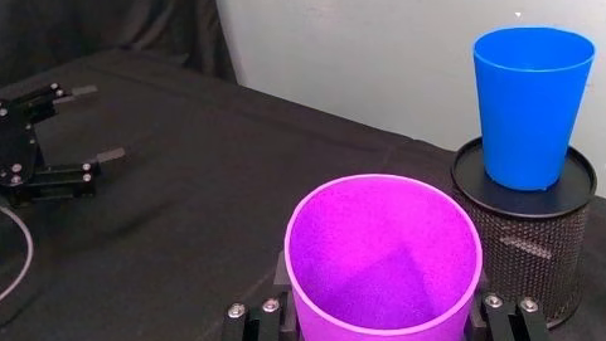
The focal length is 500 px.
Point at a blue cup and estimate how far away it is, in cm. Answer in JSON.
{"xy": [528, 137], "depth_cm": 26.9}
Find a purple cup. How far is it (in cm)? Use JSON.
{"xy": [383, 253], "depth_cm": 16.3}
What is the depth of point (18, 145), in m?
0.353
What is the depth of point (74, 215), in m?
0.458
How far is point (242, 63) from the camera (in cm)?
114.0
